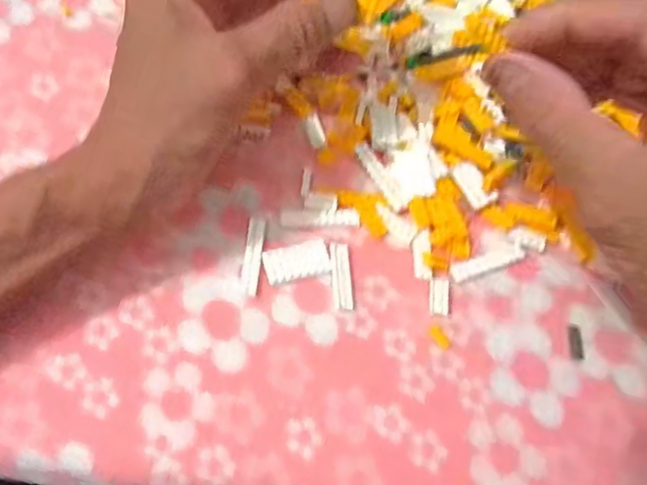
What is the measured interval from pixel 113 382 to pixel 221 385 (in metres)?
0.048

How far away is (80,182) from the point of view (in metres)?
0.221

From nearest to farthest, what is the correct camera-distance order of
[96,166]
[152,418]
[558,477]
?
[96,166], [152,418], [558,477]

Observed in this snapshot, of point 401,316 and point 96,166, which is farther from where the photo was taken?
point 401,316

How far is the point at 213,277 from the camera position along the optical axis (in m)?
0.297

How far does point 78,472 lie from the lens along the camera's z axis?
258 millimetres

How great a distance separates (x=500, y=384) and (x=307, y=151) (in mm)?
144

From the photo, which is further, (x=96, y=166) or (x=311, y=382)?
(x=311, y=382)

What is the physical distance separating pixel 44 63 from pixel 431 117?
21.5 cm

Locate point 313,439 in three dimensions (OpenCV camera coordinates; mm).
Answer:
(-6, 85, 283)

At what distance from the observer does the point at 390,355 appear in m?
0.304

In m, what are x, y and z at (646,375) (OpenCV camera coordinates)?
(0.146, 0.060, 0.327)

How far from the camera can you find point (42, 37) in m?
0.322

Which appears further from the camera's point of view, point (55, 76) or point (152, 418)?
point (55, 76)

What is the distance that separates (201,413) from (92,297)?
0.073 metres

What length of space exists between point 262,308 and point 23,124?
15.8cm

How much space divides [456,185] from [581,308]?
0.084 meters

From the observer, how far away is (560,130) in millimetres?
235

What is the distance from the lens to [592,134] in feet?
0.755

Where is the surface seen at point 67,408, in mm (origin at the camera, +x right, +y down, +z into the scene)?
(-112, 73, 262)

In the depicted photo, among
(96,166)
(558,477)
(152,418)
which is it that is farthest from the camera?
(558,477)

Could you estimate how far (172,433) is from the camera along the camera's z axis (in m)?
0.268

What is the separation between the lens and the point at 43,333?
0.881 feet
